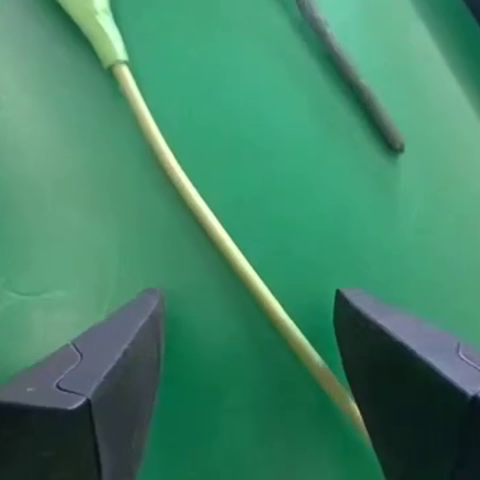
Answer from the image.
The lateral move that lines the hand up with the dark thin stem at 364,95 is 0.04 meters right.
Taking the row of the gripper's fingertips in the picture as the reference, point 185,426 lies below it.
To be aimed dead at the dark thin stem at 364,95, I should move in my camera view up.
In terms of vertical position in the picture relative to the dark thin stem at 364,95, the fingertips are further down.
